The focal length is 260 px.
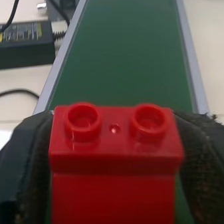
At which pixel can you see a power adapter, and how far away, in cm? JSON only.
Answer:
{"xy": [14, 44], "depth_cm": 27.6}

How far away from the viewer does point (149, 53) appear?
18.8 centimetres

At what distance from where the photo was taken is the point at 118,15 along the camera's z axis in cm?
22.5

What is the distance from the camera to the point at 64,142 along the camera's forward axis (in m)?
0.076

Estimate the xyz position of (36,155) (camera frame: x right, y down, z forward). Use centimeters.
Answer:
(-2.1, 1.2, 7.1)

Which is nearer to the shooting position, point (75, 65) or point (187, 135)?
point (187, 135)

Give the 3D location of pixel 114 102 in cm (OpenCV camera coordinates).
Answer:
(0.1, -0.6, 15.2)

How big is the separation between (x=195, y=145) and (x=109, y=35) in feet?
0.465

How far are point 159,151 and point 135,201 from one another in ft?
0.057

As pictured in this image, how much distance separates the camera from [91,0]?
0.809 feet

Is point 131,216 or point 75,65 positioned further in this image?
point 75,65

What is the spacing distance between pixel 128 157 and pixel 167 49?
13.6 centimetres

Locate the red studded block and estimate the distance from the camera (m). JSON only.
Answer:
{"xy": [114, 161], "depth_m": 0.075}

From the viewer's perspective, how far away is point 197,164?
0.079m

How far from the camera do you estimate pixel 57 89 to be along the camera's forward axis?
158 millimetres

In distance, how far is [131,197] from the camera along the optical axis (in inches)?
3.12

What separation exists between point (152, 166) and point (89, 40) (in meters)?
0.142

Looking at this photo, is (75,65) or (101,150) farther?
(75,65)

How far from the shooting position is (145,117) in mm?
84
